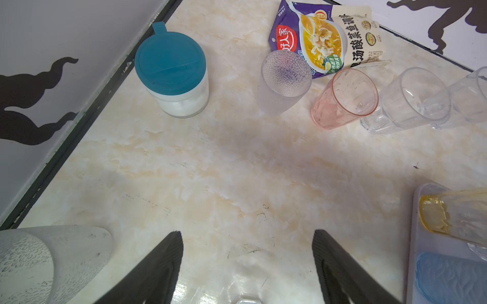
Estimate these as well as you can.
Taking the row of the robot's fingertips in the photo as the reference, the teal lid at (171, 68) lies above it.
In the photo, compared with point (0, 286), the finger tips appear higher.
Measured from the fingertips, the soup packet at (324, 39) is 392 millimetres away.
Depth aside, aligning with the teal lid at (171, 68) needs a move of 89 millimetres to the left and 72 millimetres up.
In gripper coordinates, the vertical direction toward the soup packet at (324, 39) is up.
